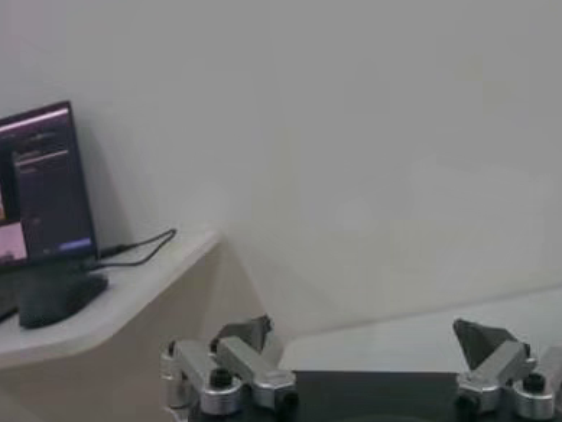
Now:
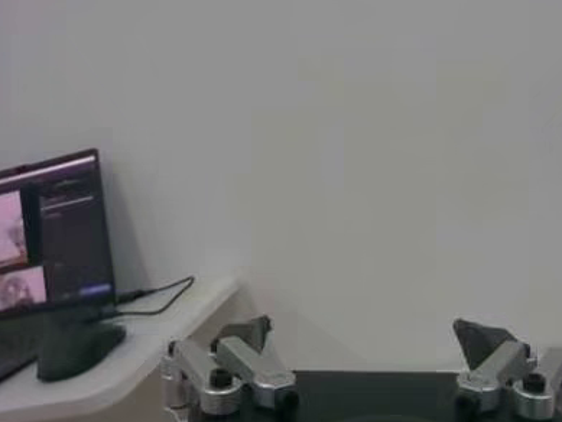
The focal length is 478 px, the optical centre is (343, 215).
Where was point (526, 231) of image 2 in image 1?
[506, 176]
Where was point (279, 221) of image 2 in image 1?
[260, 172]
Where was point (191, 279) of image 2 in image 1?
[173, 232]
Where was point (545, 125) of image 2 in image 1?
[525, 67]
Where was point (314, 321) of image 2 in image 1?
[297, 270]
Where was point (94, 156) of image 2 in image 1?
[67, 109]
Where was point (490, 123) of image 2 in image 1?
[470, 67]
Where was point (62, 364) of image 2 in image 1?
[44, 313]
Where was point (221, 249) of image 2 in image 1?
[202, 201]
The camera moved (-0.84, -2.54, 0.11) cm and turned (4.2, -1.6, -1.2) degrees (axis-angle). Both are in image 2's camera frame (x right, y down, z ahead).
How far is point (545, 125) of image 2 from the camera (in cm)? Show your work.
In image 1: (525, 67)
Lens distortion: small
With the camera's turn undone = (525, 67) rotated by (-4.2, 1.6, 1.2) degrees = (539, 107)
Shift in y = 107 - 125 = -18 px
Pixels from centre = 107 - 215 = -108 px
Depth = (focal length * move down - pixels from centre * move ahead) / shift = (478 * (-2.54) - (-108) * 0.11) / (-18) = (-1214.12 - (-11.88)) / (-18) = -1202.24 / (-18) = 66.8 cm
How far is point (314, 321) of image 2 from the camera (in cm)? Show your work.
In image 1: (297, 270)
Lens distortion: small
With the camera's turn undone = (297, 270) rotated by (-4.2, 1.6, 1.2) degrees = (308, 305)
Shift in y = 305 - 321 = -16 px
Pixels from centre = 305 - 215 = 90 px
Depth = (focal length * move down - pixels from centre * move ahead) / shift = (478 * (-2.54) - 90 * 0.11) / (-16) = (-1214.12 - 9.9) / (-16) = -1224.02 / (-16) = 76.5 cm
